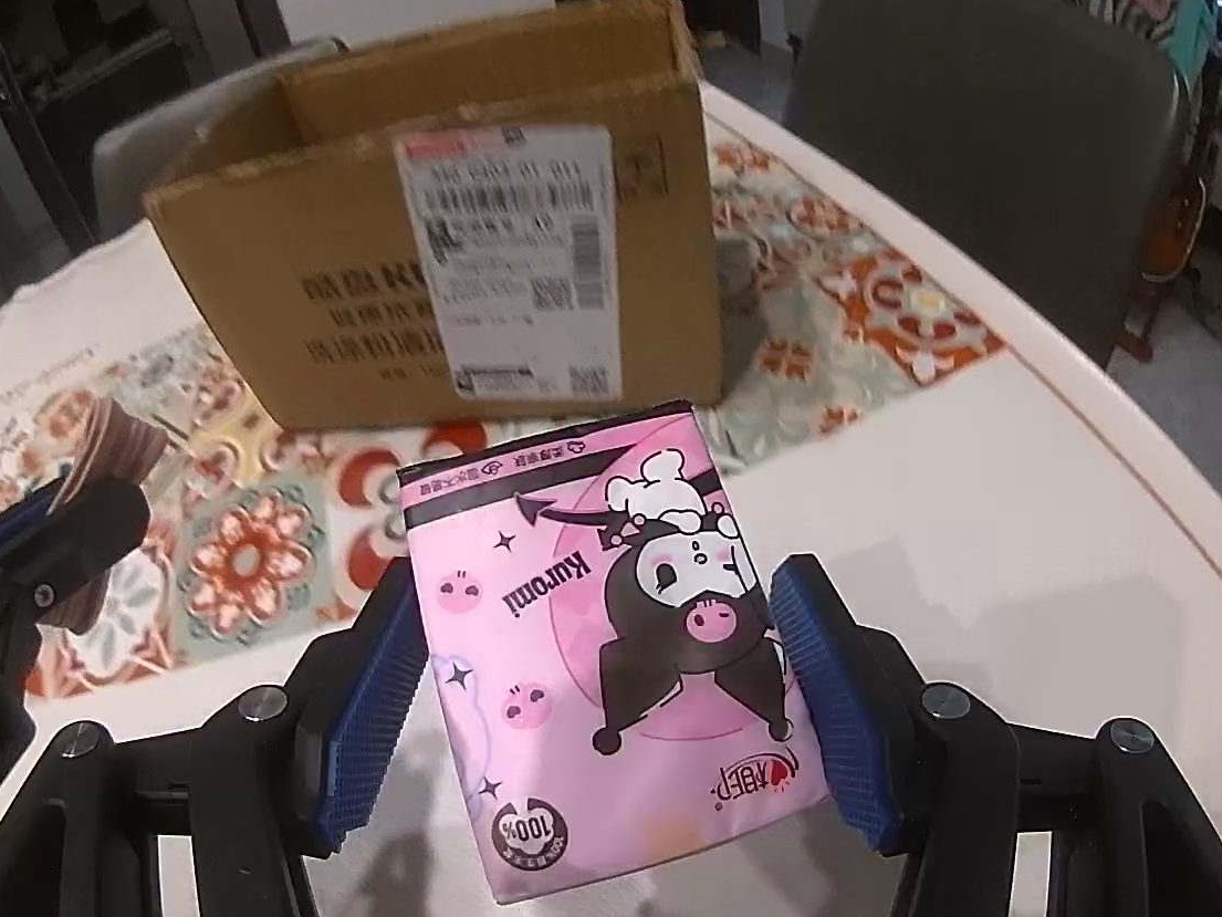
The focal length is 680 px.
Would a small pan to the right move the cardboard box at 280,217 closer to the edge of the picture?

Yes

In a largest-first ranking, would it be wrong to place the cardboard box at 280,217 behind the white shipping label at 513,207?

Yes

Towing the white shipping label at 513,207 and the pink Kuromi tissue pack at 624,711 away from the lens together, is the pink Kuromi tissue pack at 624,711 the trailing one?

Yes

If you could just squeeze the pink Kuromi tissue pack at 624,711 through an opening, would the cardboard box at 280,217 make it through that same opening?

No

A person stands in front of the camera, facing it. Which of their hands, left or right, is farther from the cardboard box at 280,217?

Left

